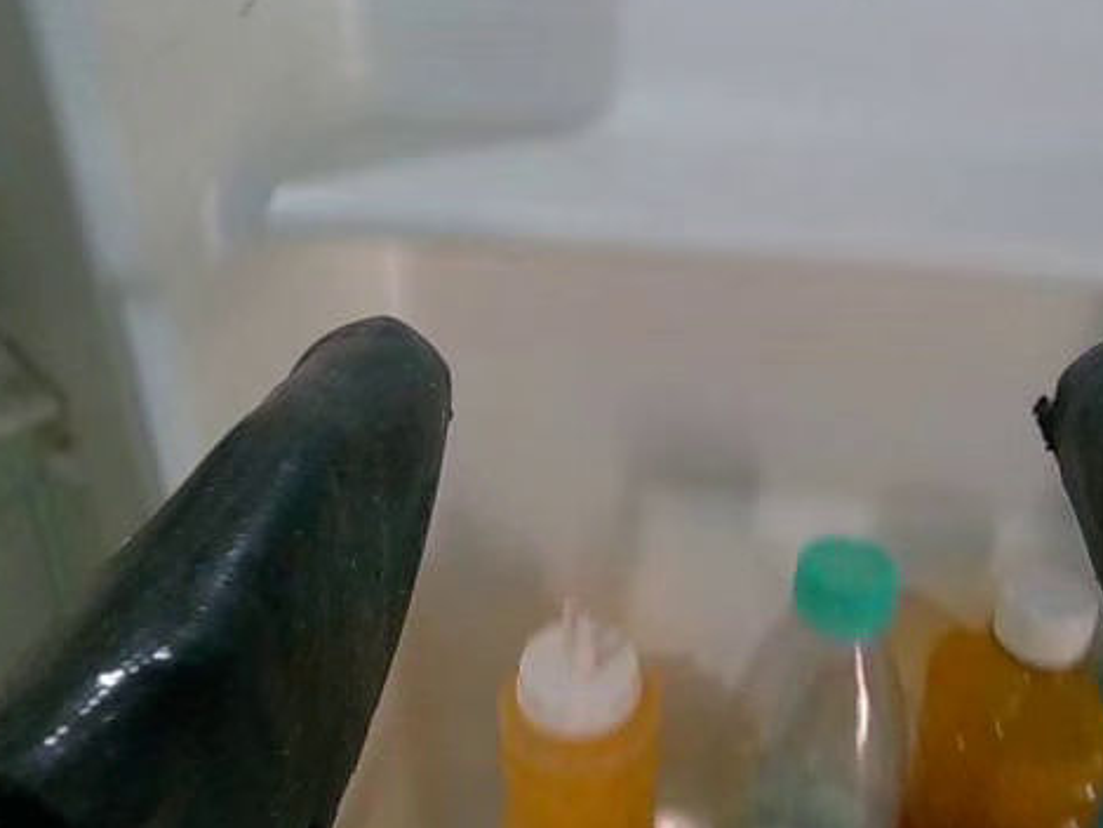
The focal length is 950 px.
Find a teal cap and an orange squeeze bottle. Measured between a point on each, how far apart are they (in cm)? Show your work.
Teal cap: pixel (845, 589), depth ≈ 27.5 cm
Orange squeeze bottle: pixel (577, 751), depth ≈ 29.2 cm
Difference across the image ≈ 9.7 cm
Depth difference = 29.2 - 27.5 = 1.7 cm
Total distance = √(difference across the image² + depth difference²) = √(9.7² + 1.7²) = 9.8 cm
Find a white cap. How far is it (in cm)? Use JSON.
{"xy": [1047, 617], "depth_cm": 28.2}
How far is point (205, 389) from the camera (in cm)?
21.2
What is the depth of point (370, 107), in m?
0.259
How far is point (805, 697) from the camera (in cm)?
27.8
